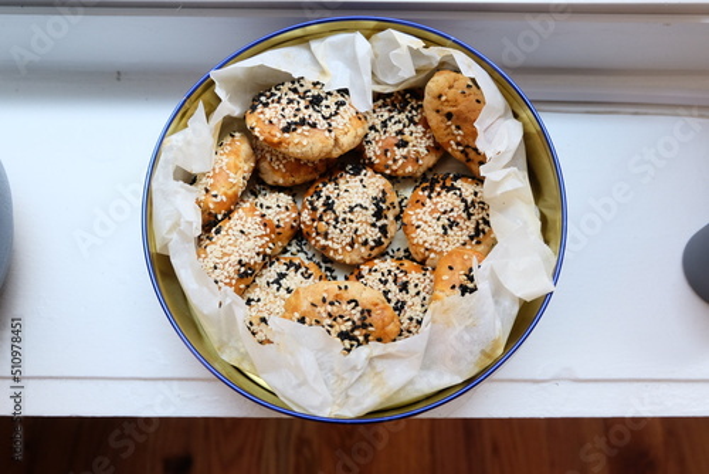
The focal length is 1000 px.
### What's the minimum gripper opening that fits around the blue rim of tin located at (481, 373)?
8.0 inches.

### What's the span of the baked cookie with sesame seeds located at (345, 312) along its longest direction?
2.2 inches.

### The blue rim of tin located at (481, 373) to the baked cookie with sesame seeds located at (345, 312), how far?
2.9 inches.

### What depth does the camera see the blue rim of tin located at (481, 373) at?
19.4 inches.

